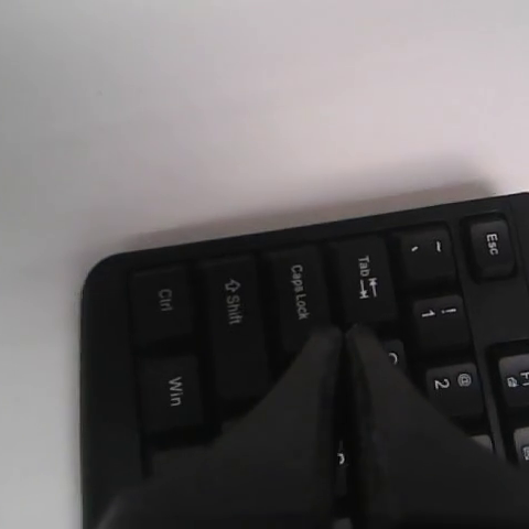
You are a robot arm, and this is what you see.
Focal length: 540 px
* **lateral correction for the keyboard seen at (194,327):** left
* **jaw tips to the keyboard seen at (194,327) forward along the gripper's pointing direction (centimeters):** 3.6
